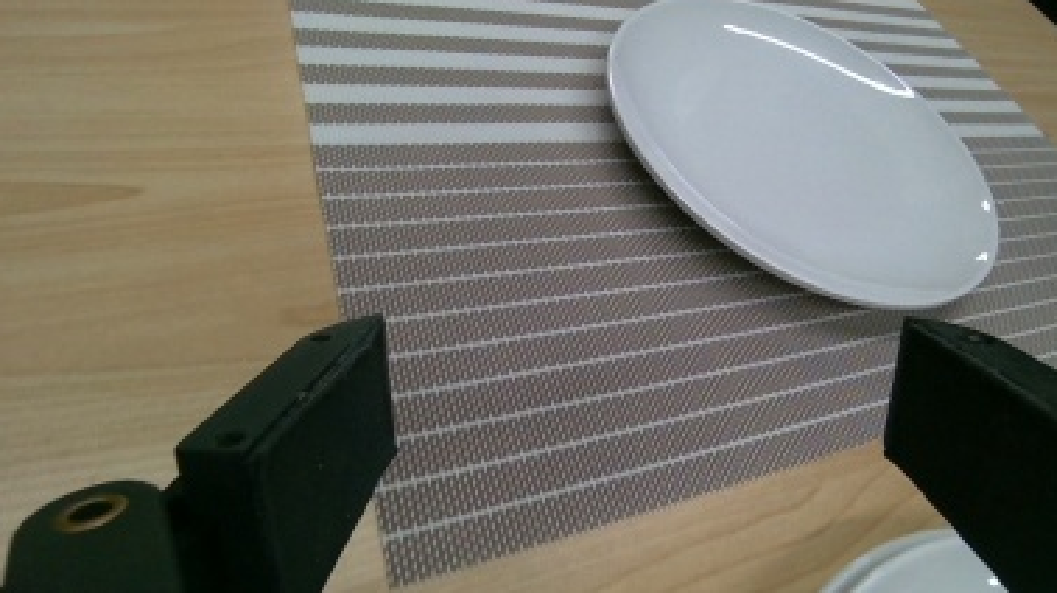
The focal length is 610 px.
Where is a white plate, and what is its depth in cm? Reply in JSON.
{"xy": [798, 146], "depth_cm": 30.1}
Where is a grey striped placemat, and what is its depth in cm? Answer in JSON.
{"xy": [555, 314], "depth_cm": 20.7}
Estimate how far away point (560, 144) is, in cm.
25.4
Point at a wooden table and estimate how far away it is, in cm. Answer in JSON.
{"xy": [121, 188], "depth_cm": 18.4}
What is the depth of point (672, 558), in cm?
17.4
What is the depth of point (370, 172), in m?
0.22
